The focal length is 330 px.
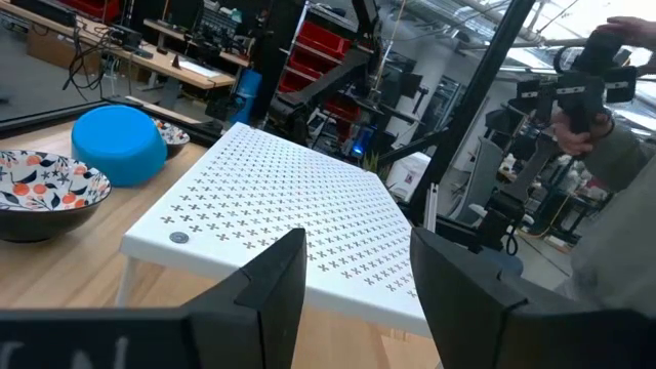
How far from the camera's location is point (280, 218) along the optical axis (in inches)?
9.82

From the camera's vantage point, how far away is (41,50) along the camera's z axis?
322.7 cm

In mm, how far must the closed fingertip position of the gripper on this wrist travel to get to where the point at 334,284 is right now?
98

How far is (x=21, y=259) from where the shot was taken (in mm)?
285

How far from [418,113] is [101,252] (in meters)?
4.51

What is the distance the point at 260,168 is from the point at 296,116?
41.3 cm

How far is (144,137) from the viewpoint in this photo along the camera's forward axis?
44.8cm

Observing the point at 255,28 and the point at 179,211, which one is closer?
the point at 179,211

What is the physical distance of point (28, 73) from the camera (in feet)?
10.00

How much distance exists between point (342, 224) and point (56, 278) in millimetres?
252

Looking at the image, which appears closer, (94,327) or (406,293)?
(94,327)

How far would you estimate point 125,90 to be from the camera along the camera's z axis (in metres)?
2.37

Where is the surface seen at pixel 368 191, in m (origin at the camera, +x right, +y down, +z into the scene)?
(0.047, 0.004, 0.412)

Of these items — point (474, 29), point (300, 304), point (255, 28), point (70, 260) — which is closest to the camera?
point (300, 304)

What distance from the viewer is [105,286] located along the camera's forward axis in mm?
296

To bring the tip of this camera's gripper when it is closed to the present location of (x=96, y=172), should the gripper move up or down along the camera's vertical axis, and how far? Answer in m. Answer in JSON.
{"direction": "up", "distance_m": 0.035}

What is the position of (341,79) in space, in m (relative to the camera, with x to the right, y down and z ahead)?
(0.026, -0.258, 0.790)

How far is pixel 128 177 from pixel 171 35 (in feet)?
11.65

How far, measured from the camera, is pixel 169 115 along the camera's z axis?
794 mm

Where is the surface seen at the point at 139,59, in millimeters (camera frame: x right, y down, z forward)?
(-1016, -681, 1752)

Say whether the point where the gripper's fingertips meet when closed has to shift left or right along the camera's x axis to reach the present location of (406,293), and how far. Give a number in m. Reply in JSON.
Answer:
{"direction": "right", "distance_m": 0.041}

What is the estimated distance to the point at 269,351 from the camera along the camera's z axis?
0.210 feet

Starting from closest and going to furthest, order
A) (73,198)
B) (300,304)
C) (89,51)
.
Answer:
1. (300,304)
2. (73,198)
3. (89,51)

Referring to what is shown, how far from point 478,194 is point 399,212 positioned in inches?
67.84

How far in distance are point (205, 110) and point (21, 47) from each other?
289.4 centimetres

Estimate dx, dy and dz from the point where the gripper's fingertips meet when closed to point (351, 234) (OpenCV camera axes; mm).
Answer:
(7, 19, 167)
